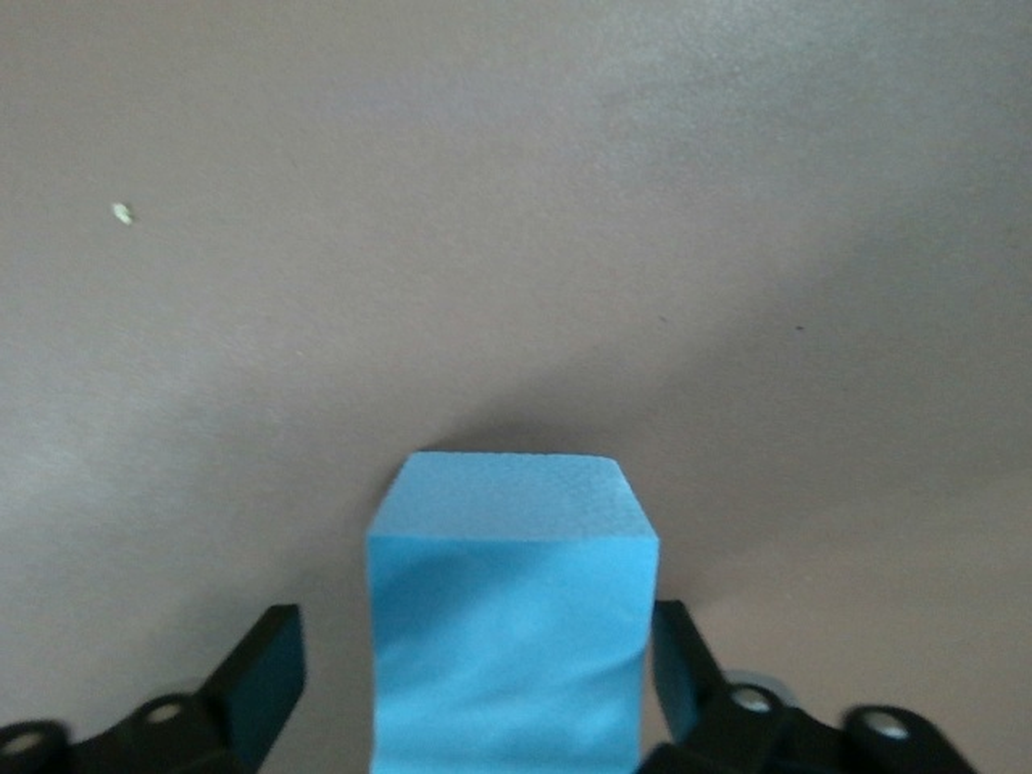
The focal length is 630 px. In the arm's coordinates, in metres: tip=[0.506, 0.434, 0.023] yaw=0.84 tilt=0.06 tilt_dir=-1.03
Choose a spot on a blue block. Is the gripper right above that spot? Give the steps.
Blue block: pixel (513, 629)
Where the gripper would land: (478, 616)
Offset right in the picture ≈ 0.009 m
Offset up in the picture ≈ 0.018 m (measured parallel to the ground, though from here the point appears below the landing spot)
Picture right, in the arm's axes = (cos(yaw), sin(yaw)) = (cos(0.84), sin(0.84)) = (0.667, 0.745)
Picture up, in the arm's axes = (-sin(yaw), cos(yaw)) = (-0.745, 0.667)
Move = offset right × picture right + offset up × picture up = 0.009 × (0.667, 0.745) + 0.018 × (-0.745, 0.667) = (-0.007, 0.019) m
Target = tip + move = (0.506, 0.434) + (-0.007, 0.019) = (0.499, 0.453) m
Distance to move = √((-0.007)² + 0.019²) = 0.02025 m
Lined up (within 0.02 m)? 0.02025 ≥ 0.02, so no
